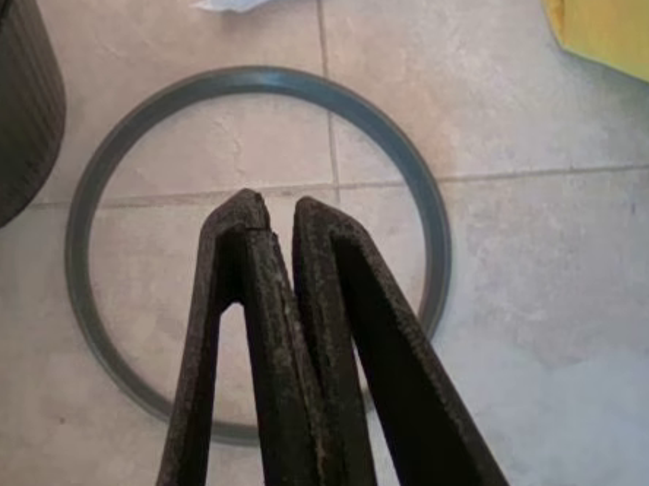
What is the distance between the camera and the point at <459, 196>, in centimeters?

It's roughly 65.7 cm from the lens.

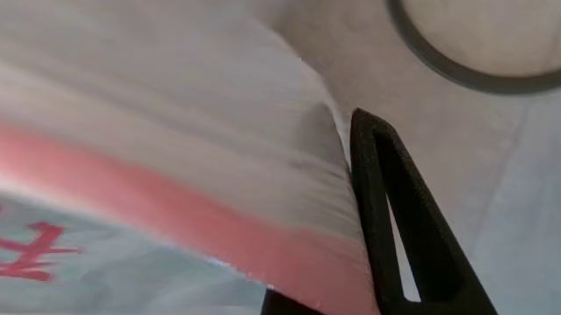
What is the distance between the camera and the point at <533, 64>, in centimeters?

It's roughly 54.1 cm from the lens.

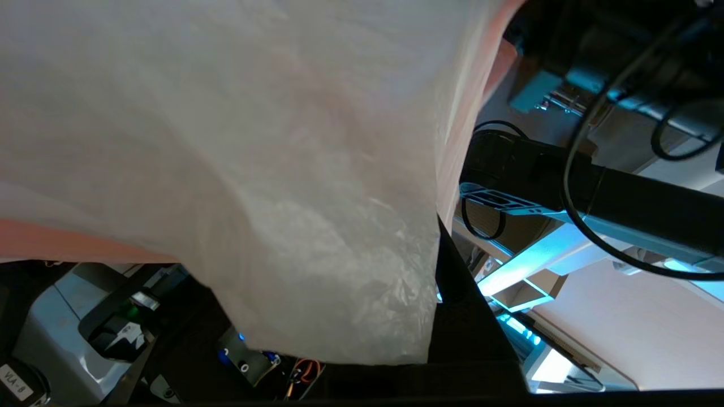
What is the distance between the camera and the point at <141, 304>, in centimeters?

It's roughly 53.1 cm from the lens.

